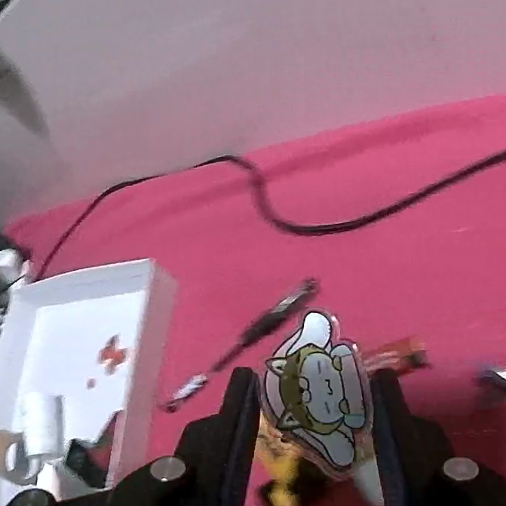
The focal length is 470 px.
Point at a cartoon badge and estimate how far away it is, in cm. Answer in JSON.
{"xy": [315, 384], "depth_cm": 11.9}
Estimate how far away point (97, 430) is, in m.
0.351
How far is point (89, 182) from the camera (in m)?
0.514
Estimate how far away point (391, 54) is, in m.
0.303
